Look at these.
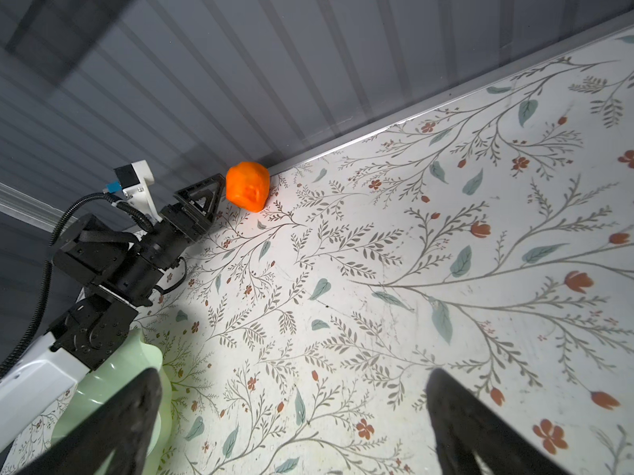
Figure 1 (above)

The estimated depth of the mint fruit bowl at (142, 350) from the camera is 13 inches.
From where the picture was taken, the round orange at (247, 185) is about 16 inches away.
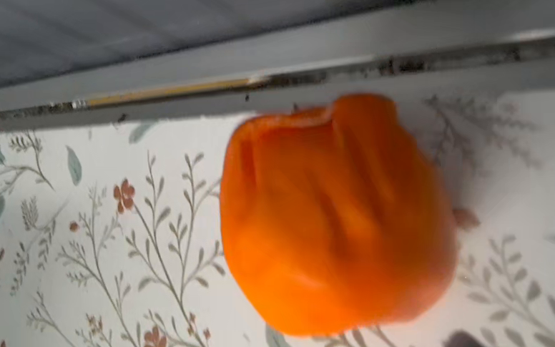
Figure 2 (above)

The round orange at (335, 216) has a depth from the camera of 5 inches.
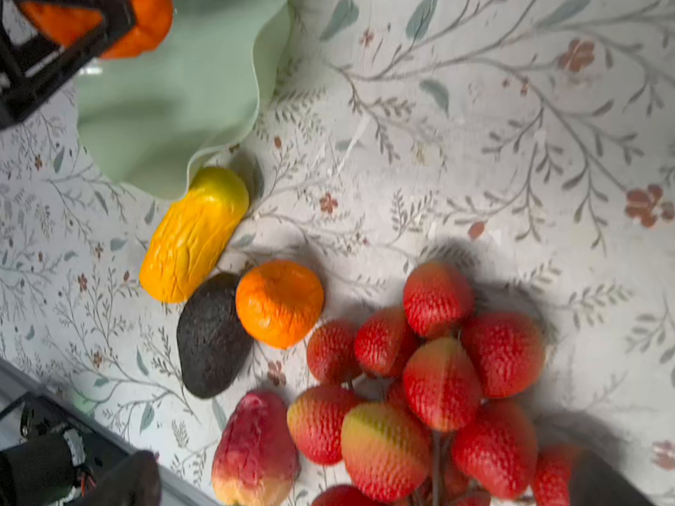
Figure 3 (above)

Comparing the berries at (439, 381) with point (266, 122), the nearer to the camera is the berries at (439, 381).
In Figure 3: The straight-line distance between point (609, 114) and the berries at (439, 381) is 6 inches.
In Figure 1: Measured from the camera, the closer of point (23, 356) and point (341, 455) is point (341, 455).
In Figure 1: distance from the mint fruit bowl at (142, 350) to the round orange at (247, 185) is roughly 10 inches
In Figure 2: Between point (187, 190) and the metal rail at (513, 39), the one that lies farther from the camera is point (187, 190).
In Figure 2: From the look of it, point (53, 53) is 13 inches from the camera.
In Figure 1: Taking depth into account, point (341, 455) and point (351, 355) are 3 inches apart.
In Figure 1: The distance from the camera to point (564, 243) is 9 inches.
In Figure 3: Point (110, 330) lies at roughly 18 inches from the camera.
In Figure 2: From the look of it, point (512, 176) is 7 inches from the camera.
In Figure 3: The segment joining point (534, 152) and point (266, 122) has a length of 8 inches.
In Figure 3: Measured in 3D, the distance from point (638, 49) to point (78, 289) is 21 inches.
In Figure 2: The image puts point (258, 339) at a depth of 9 inches.
